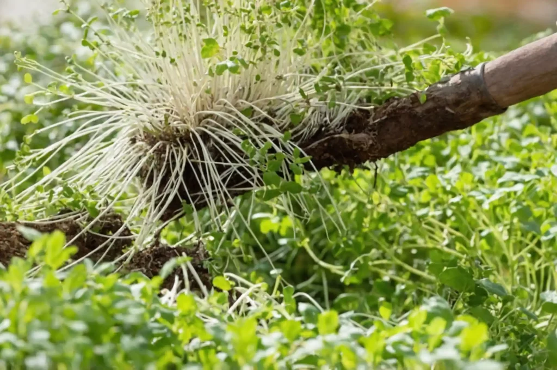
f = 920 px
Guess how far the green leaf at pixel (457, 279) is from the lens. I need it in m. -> About 0.639 meters.
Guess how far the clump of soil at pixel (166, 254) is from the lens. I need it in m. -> About 0.675 meters.
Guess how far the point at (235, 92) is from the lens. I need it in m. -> About 0.707 meters.
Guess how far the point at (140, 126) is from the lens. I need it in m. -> About 0.696 meters.
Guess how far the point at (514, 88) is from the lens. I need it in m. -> About 0.629 meters.
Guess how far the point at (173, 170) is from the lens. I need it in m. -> About 0.693 meters.
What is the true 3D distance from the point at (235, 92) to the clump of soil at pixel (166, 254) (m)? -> Looks like 0.135 meters.
